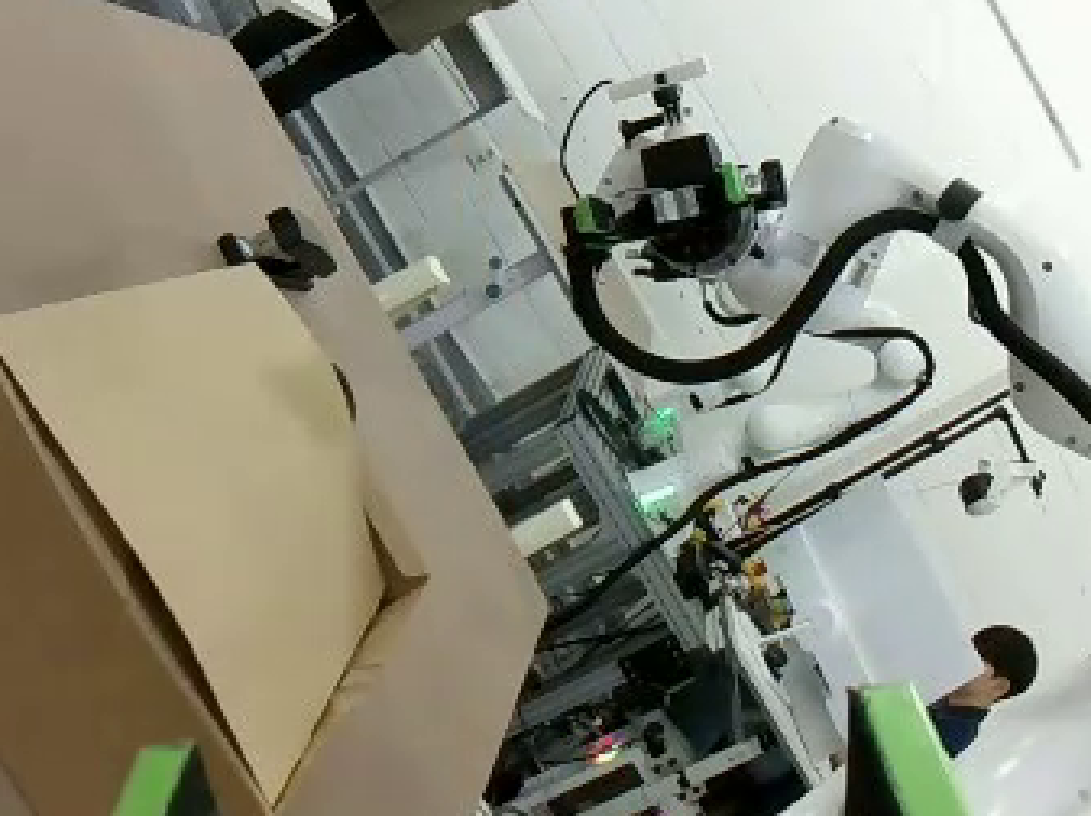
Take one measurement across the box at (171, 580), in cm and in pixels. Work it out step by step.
Actual size ≈ 17.6 cm
Opposite edges: (21, 314), (287, 785)
Size in pixels = √((287 − 21)² + (785 − 314)²) = 541 px
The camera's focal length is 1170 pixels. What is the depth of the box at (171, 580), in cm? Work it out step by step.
Depth = focal length × actual size ÷ size in pixels = 1170 × 17.6 ÷ 541 = 38.1 cm
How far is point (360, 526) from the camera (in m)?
0.545
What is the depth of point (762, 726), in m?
2.590
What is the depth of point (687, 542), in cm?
267.4
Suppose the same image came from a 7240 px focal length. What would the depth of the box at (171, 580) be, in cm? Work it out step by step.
Depth = focal length × actual size ÷ size in pixels = 7240 × 17.6 ÷ 541 = 235.5 cm
